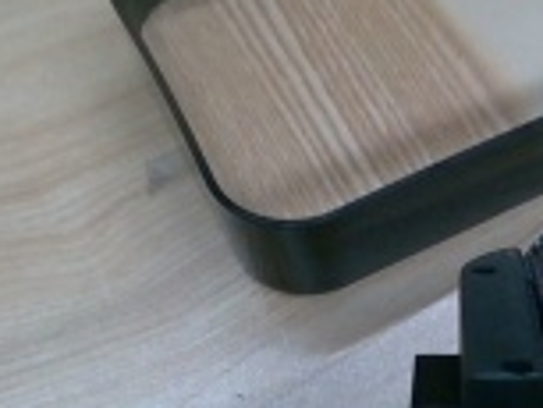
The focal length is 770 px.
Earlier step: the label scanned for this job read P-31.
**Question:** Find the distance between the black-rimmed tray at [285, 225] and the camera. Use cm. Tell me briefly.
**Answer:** 15.2 cm.

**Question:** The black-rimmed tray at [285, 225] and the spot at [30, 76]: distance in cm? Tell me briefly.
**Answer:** ~10.4 cm

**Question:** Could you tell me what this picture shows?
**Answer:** It shows the rounded corner of a black-rimmed tray with a wood-grain inside, resting on a pale wood-patterned surface, with part of a black gripper at the lower right.

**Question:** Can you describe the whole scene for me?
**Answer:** A tray with a dark rim and a striped, wood-look base reaches in from the top and right of the view. It sits on a light surface with a wood-grain pattern, and a paler area shows near the bottom. Black parts, probably of the gripper, poke in at the lower right corner.

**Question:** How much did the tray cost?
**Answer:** Can't tell from the photo.

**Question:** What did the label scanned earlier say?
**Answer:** The label read P-31.

